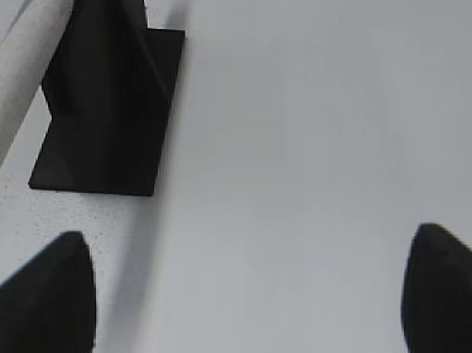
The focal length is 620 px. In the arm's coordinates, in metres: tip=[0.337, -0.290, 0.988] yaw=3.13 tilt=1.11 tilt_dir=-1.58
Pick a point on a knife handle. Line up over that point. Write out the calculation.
Knife handle: pixel (11, 83)
Spot straight below the gripper: below the picture
Error right in the picture ≈ -0.095 m
Error up in the picture ≈ 0.124 m
Picture right, in the arm's axes = (cos(yaw), sin(yaw)) = (cos(3.13), sin(3.13)) = (-1.000, 0.012)
Picture up, in the arm's axes = (-sin(yaw), cos(yaw)) = (-0.012, -1.000)
Move = error right * picture right + error up * picture up = -0.095 * (-1.000, 0.012) + 0.124 * (-0.012, -1.000) = (0.094, -0.125) m
Target = tip + move = (0.337, -0.290) + (0.094, -0.125) = (0.431, -0.415) m
Distance to move = sqrt(0.094^2 + (-0.125)^2) = 0.156 m
Lined up before the move (within 0.02 m)? 0.156 >= 0.02, so no
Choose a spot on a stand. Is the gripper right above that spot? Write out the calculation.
Stand: pixel (112, 58)
Spot straight below the gripper: below the picture
Error right in the picture ≈ -0.083 m
Error up in the picture ≈ 0.230 m
Picture right, in the arm's axes = (cos(yaw), sin(yaw)) = (cos(3.13), sin(3.13)) = (-1.000, 0.012)
Picture up, in the arm's axes = (-sin(yaw), cos(yaw)) = (-0.012, -1.000)
Move = error right * picture right + error up * picture up = -0.083 * (-1.000, 0.012) + 0.230 * (-0.012, -1.000) = (0.080, -0.231) m
Target = tip + move = (0.337, -0.290) + (0.080, -0.231) = (0.417, -0.521) m
Distance to move = sqrt(0.080^2 + (-0.231)^2) = 0.244 m
Lined up (within 0.02 m)? 0.244 >= 0.02, so no
